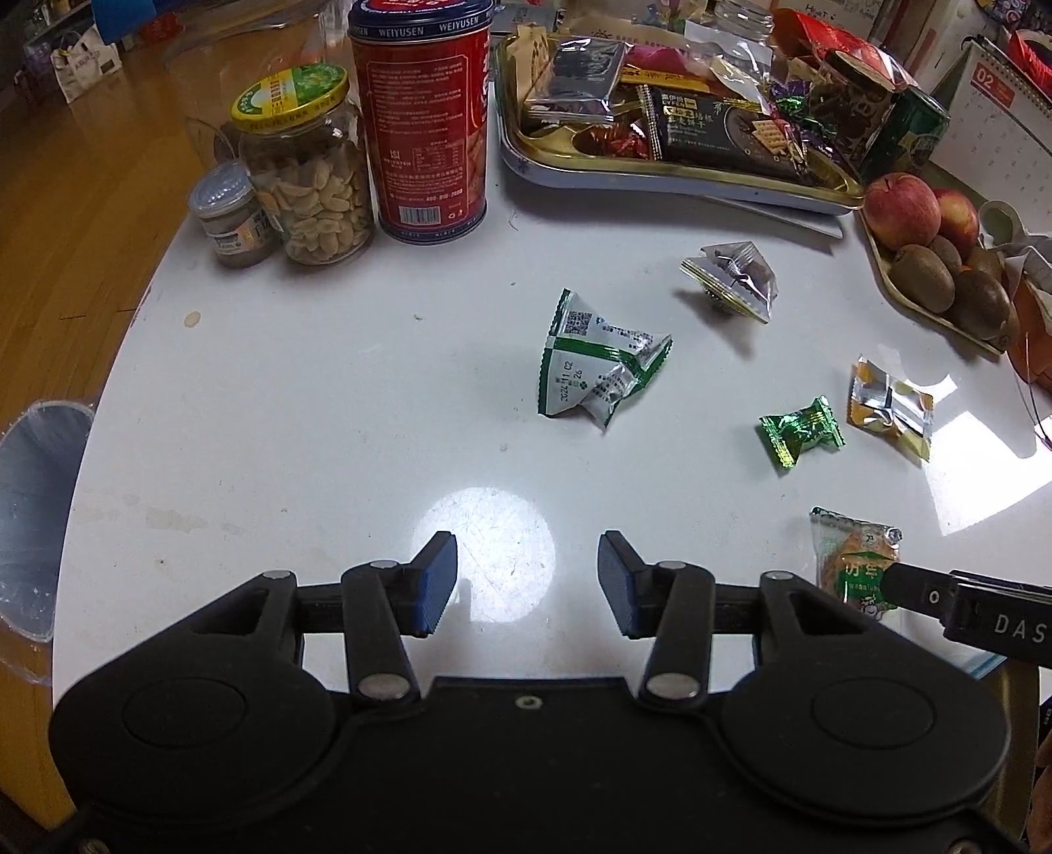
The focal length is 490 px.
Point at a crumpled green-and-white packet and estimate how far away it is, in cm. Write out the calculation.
Position in the image: (599, 365)
Opposite edges: (544, 347), (640, 390)
Size in the image = √((640 − 544)² + (390 − 347)²) = 105 px
Real size ≈ 5.5 cm
Distance = focal length × real size ÷ size in the image = 490 × 5.5 ÷ 105 = 25.7 cm
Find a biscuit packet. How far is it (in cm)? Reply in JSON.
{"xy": [852, 559], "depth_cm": 21.2}
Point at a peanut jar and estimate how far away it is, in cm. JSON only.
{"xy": [306, 171], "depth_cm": 21.9}
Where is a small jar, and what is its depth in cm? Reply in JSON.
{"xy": [231, 214], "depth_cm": 24.5}
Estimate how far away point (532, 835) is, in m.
0.037
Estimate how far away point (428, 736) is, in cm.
5.1
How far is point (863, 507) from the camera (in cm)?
24.9
